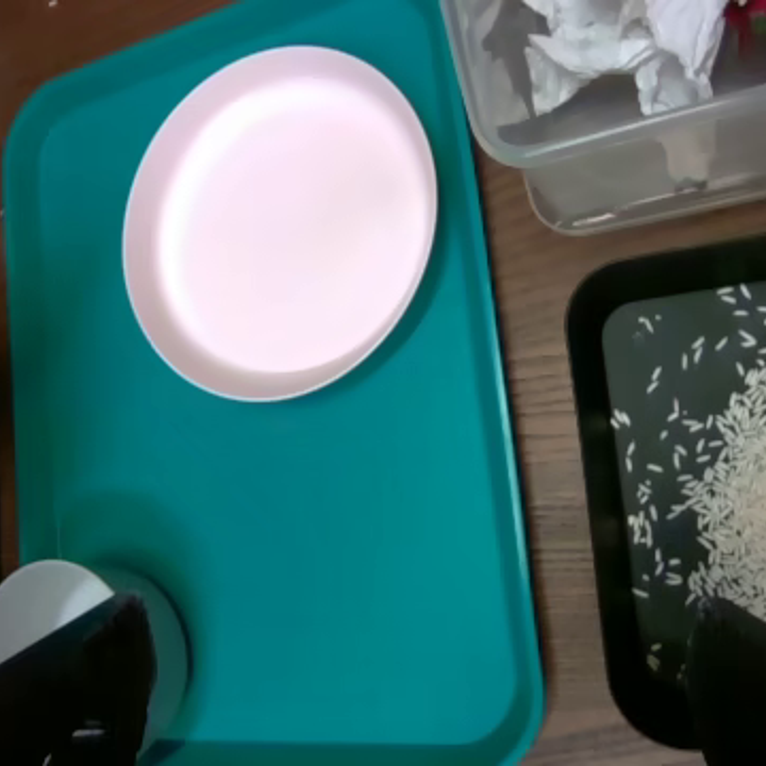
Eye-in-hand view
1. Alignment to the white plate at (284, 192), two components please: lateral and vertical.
7.4cm to the left, 0.9cm up.
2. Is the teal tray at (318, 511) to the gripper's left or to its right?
Left.
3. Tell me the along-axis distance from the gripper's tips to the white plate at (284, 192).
30.9cm.
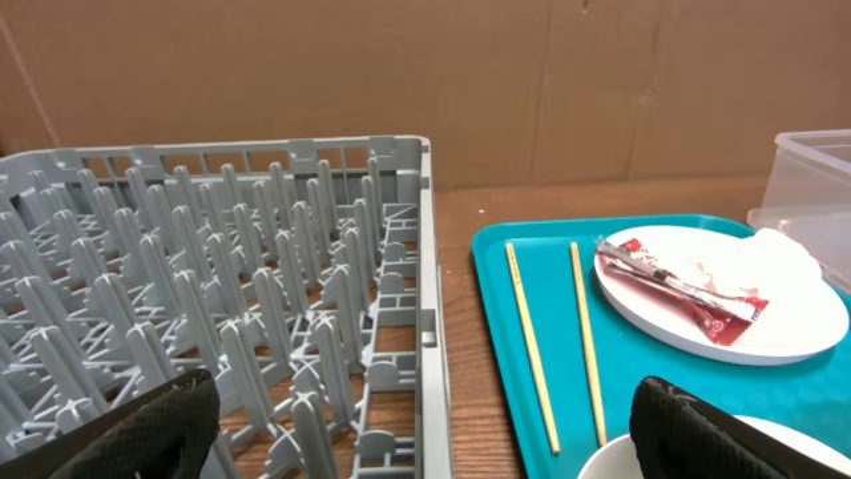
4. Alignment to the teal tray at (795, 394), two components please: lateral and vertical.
25.1cm to the right, 14.9cm down.
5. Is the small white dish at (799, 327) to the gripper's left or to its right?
Right.
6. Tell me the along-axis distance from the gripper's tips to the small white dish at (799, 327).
20.2cm.
